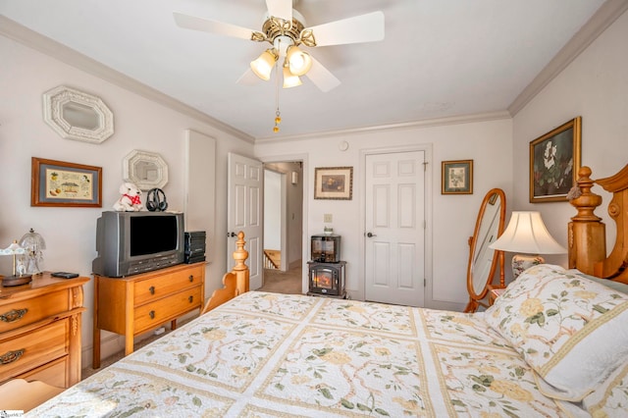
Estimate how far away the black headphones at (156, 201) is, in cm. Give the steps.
Edges: (156, 188), (156, 211)
Actual size ~ 22.0 cm
Apparent size = 211 - 188 = 23 px
Focal length ~ 260 px
Distance from the camera = focal length * actual size / apparent size = 260 * 22.0 / 23 = 248.7 cm
